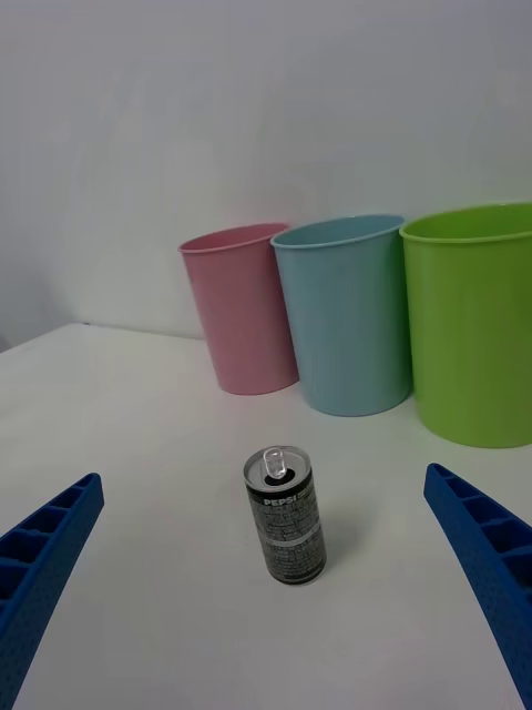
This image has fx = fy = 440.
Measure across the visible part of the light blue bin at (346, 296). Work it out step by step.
Physical size ≈ 26.5 cm
Opposite edges: (335, 219), (360, 414)
Apparent size = √((360 − 335)² + (414 − 219)²) = 197 px
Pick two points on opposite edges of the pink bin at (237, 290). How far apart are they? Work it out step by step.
Physical size ≈ 26.0 cm
Opposite edges: (232, 228), (264, 392)
Apparent size = √((264 − 232)² + (392 − 228)²) = 167 px
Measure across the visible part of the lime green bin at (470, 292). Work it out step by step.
Physical size ≈ 26.3 cm
Opposite edges: (466, 210), (466, 444)
Apparent size = 444 − 210 = 234 px
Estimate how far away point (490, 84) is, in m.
0.448
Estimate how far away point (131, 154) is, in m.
0.782
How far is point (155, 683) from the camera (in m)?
0.302
